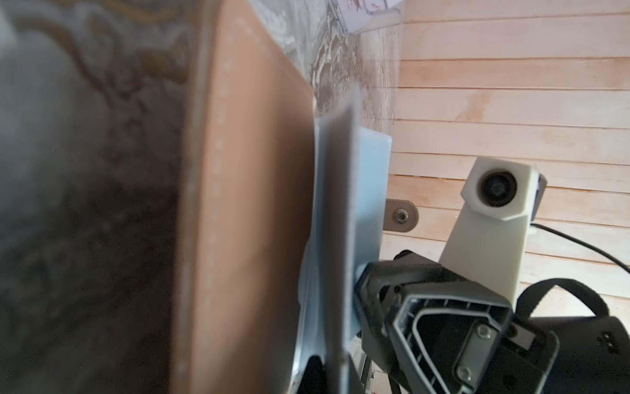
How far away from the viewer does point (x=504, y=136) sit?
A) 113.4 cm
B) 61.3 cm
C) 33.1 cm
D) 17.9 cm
B
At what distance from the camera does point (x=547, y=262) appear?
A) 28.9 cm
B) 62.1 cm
B
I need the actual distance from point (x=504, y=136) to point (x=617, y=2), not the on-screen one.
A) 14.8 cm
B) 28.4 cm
B
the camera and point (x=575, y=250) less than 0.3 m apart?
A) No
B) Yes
A
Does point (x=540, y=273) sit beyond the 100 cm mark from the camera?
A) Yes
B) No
B
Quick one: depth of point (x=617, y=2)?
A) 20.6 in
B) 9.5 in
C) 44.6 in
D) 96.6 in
A
